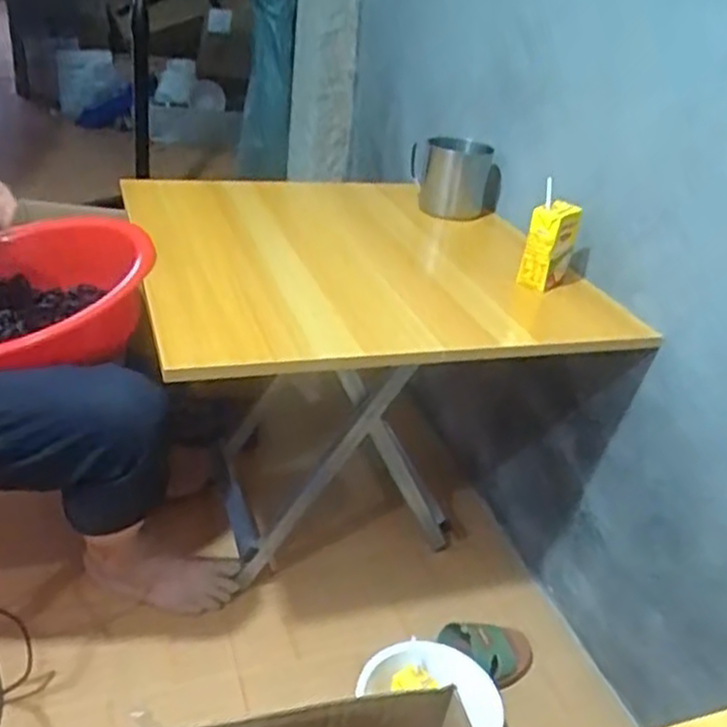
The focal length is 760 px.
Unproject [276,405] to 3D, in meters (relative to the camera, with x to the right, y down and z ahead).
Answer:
(-0.158, 0.075, 1.383)

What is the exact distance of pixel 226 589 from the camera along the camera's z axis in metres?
1.147

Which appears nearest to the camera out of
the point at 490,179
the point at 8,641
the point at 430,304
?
the point at 8,641

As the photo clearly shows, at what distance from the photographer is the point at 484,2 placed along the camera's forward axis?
1.250m

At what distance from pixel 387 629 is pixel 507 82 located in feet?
2.967

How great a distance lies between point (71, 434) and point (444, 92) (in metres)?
0.950

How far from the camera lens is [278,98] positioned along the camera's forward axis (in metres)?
2.104

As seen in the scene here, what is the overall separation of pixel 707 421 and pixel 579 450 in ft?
0.871

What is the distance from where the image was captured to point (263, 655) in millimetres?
1083

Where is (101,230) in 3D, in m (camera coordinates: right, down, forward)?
(-0.375, -0.191, 1.092)

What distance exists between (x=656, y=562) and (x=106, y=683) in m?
0.742

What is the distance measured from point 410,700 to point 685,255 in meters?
0.591

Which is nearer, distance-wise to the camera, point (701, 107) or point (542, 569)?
point (701, 107)

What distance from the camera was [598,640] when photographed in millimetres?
1134

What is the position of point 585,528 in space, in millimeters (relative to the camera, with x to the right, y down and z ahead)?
(332, 246, 1141)

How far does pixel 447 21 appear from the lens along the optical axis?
1.300 meters

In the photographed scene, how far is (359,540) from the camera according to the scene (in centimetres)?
129.8

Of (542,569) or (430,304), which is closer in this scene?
(542,569)

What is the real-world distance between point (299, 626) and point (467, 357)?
53.9cm

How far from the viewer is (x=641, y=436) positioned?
100.0 centimetres

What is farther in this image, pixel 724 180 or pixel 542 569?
pixel 542 569

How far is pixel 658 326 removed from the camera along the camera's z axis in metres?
0.934

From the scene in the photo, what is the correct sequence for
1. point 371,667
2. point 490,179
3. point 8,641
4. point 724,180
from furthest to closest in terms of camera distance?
point 490,179, point 8,641, point 371,667, point 724,180
